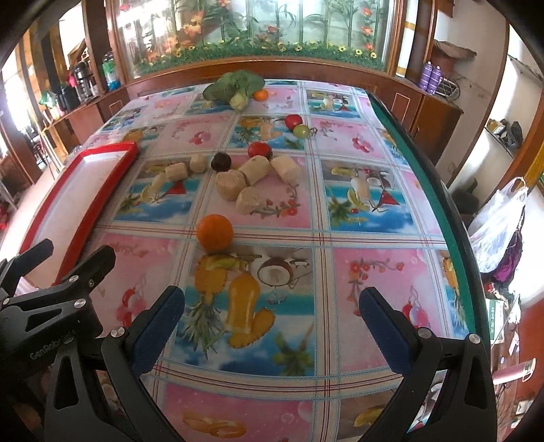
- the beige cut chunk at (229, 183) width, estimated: 34 mm
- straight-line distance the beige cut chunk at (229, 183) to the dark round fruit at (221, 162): 54 mm
